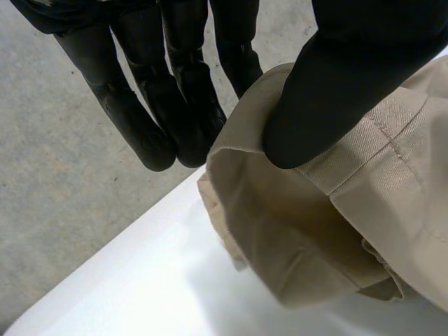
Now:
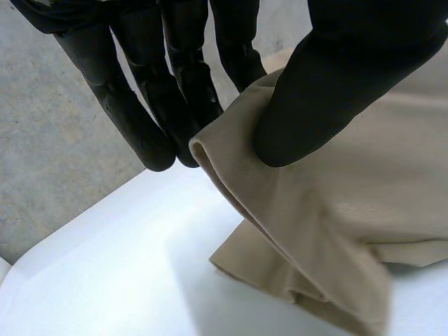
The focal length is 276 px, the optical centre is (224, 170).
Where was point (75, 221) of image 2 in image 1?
[67, 280]
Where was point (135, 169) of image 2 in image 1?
[127, 219]
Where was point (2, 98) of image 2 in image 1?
out of view
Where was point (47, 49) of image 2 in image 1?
[32, 112]
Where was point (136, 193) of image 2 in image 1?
[128, 246]
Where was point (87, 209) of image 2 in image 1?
[80, 266]
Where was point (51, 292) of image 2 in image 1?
out of view
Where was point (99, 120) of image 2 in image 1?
[88, 174]
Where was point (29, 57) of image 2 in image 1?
[15, 121]
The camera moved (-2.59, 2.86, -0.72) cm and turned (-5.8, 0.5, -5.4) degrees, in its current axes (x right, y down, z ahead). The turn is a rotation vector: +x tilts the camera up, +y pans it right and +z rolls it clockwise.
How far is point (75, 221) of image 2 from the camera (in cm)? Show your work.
Same point in image 1: (67, 280)
Lens distortion: small
Corrected for the turn = (67, 280) rotated by (5.8, -0.5, 5.4) degrees = (61, 235)
Parallax in x = 61 - 75 = -14 px
Pixels from centre = 61 - 224 = -163 px
Depth = (focal length × move right - pixels from centre × move ahead) / parallax = (276 × (-2.59) - (-163) × (-0.72)) / (-14) = (-714.84 - 117.36) / (-14) = -832.2 / (-14) = 59.4 cm
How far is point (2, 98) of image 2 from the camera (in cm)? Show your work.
Same point in image 1: out of view, so can't triangulate
Estimated depth ≈ 50.2 cm
